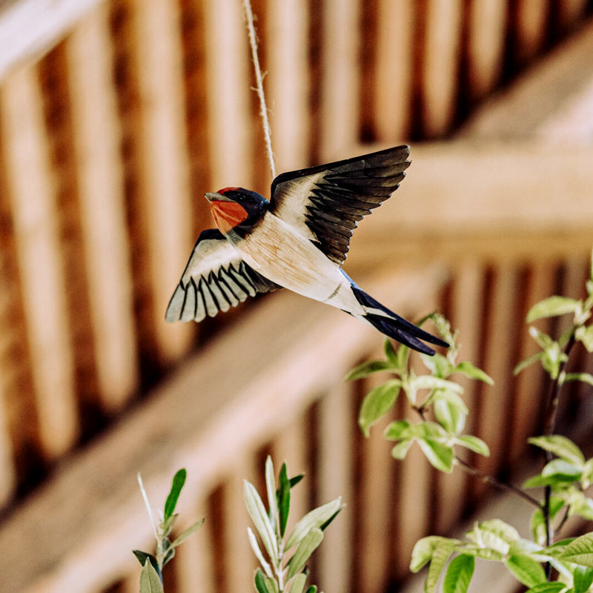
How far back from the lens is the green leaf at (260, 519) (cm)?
72.8
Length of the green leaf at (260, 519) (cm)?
6.1
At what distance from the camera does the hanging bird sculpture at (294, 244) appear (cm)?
66.2
